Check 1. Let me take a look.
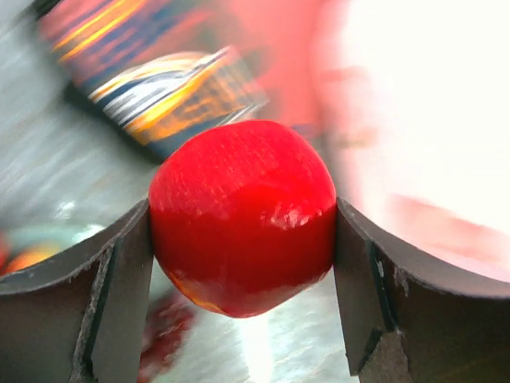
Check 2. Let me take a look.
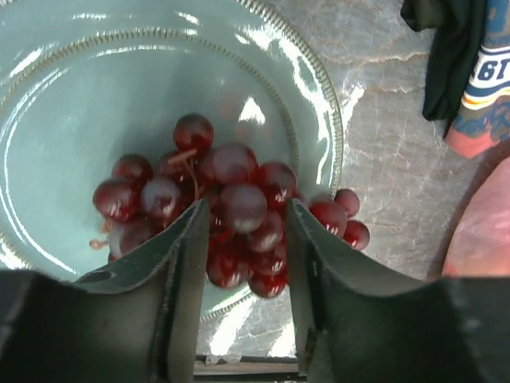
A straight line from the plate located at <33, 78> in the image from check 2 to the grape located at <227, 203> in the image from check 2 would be 4.1 inches long.
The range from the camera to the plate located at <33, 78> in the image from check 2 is 6.3 inches.
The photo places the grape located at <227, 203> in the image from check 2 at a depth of 5.7 inches.
